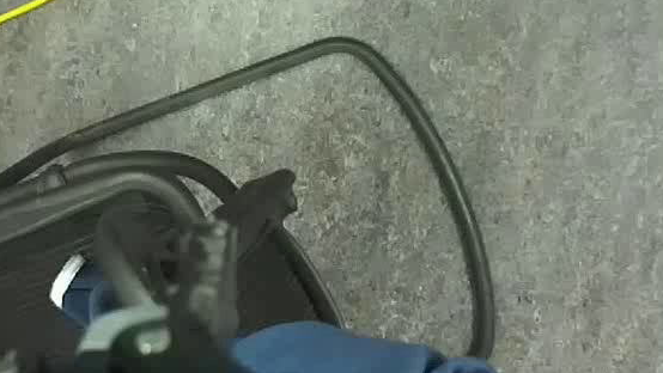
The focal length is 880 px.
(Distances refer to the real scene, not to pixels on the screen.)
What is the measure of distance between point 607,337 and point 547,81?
0.40 m

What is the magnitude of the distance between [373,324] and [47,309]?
1.809 feet

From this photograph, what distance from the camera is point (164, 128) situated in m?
1.41

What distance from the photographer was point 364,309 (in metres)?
1.42

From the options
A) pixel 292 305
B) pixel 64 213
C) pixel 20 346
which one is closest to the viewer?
pixel 64 213

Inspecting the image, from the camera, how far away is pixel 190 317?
12.4cm

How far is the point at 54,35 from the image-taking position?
1.42 metres

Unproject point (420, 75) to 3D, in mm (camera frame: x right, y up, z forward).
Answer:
(132, 165, 1303)

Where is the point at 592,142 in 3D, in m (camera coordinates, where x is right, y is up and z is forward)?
(0.375, 0.064, 1.279)

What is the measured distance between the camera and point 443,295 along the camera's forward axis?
1392 mm

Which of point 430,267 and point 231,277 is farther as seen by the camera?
point 430,267

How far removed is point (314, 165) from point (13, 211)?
0.65 m

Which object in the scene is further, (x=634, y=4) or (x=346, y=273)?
(x=346, y=273)

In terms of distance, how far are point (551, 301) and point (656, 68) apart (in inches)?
14.94

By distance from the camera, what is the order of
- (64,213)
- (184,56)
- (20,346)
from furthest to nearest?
(184,56)
(20,346)
(64,213)

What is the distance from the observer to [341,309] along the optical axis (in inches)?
56.25

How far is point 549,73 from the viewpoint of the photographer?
126.5cm

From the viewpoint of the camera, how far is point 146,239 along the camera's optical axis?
21.55 inches

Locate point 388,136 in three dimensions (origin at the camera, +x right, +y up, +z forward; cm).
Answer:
(8.6, 7.7, 133.9)

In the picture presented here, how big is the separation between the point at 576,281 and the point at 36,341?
0.78 metres

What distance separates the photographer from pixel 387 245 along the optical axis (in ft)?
4.54

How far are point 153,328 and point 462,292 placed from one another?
1295mm
